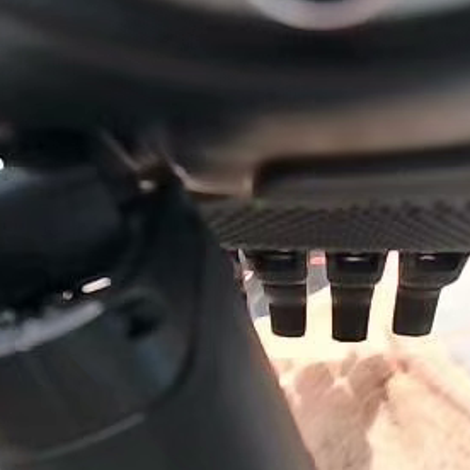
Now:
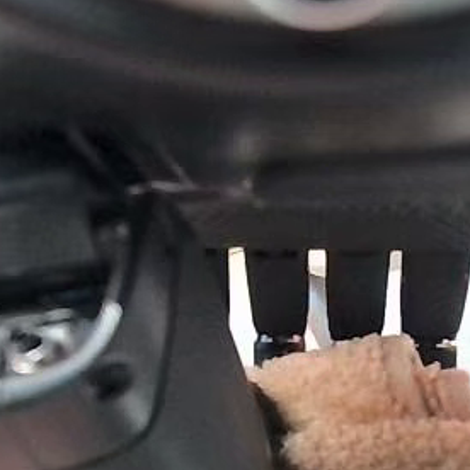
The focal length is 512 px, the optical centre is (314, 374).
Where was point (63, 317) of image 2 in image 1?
moved
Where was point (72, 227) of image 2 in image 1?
moved
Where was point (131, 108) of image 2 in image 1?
on the gripper
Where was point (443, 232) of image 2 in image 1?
on the gripper
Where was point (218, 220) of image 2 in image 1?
on the gripper
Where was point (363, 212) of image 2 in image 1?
on the gripper
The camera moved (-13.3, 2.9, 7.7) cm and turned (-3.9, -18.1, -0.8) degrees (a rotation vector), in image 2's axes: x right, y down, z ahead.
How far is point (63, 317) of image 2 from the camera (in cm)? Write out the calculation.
In image 1: it moved, so can't triangulate
Estimated depth ≈ 6.1 cm
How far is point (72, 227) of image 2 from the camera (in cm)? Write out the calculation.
In image 1: it moved, so can't triangulate
Estimated depth ≈ 5.9 cm
